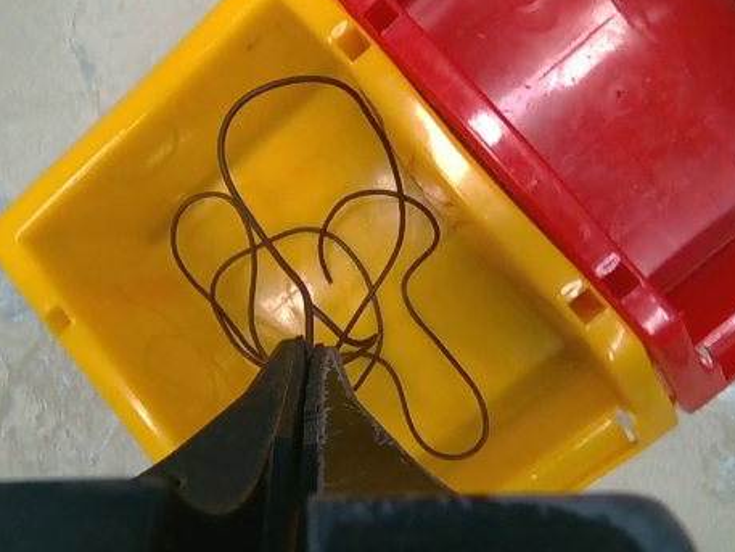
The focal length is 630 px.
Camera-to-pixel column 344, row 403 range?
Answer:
Close to 104 millimetres.
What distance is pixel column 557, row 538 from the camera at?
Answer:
Looks like 33 millimetres.
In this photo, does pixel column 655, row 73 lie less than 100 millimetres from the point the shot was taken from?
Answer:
No
